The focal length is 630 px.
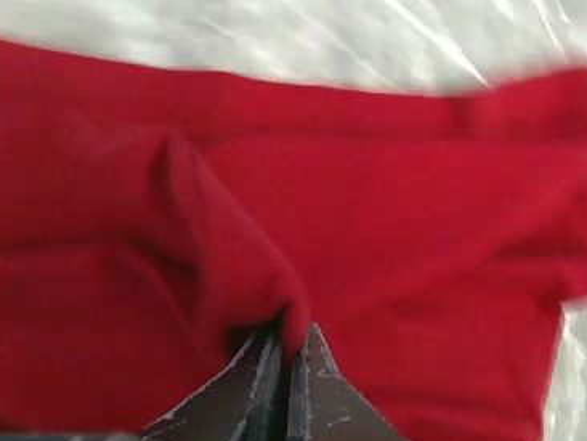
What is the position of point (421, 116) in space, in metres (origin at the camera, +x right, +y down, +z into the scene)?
(0.068, -0.055, 0.335)

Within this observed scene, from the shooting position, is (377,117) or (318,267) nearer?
(318,267)

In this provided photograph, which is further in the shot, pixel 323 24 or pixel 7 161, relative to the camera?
pixel 323 24

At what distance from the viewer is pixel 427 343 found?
0.316 meters

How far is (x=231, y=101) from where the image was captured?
0.975 ft

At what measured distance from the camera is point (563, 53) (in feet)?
1.285

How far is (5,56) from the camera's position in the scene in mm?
264

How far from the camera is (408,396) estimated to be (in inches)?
12.12

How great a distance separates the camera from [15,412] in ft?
0.776

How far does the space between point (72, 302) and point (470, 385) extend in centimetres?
20.0

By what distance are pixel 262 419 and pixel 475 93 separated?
0.302m

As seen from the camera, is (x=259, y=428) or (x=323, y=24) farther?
(x=323, y=24)

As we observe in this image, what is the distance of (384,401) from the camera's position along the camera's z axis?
0.303 m

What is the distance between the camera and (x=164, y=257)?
0.831ft

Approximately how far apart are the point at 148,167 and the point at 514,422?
0.744 feet

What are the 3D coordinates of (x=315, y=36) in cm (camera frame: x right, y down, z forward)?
(1.1, -9.4, 32.6)

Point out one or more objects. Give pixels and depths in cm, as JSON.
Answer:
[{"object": "red cloth", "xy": [416, 226], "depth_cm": 31.3}]

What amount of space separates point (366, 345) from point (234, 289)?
0.539ft
